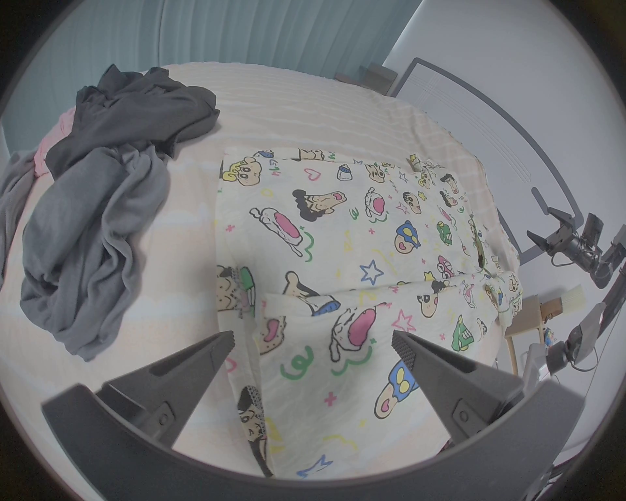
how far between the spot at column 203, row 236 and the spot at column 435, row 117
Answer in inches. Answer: 55.5in
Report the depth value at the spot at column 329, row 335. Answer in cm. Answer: 10.2cm
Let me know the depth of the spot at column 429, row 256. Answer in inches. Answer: 8.1in
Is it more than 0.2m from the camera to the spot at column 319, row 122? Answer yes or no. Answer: yes
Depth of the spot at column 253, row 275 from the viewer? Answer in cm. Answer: 11.5cm
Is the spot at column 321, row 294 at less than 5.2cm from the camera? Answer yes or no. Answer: no
